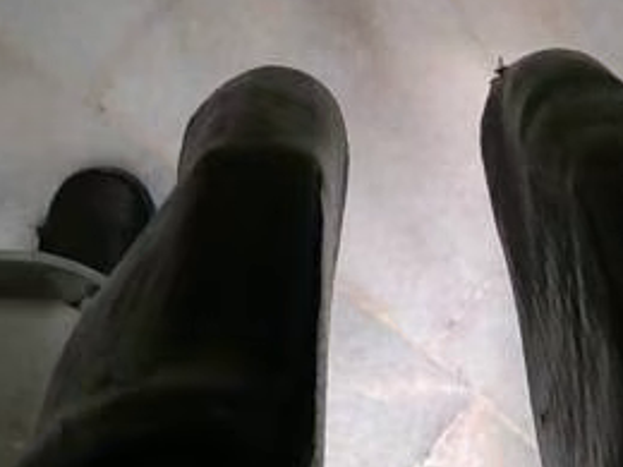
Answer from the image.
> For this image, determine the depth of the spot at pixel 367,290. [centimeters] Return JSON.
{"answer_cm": 65.3}
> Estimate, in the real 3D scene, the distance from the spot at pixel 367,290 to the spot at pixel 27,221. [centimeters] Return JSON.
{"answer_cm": 22.2}
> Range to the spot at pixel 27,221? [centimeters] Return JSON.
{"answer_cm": 62.9}
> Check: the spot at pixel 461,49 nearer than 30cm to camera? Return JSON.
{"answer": false}
